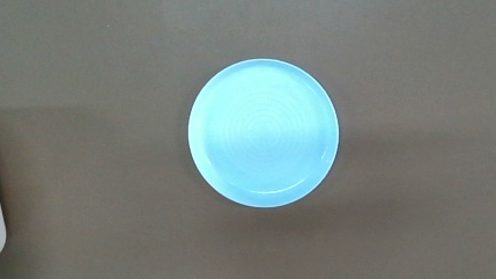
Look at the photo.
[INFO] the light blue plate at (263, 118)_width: 18 cm
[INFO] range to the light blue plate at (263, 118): 56 cm
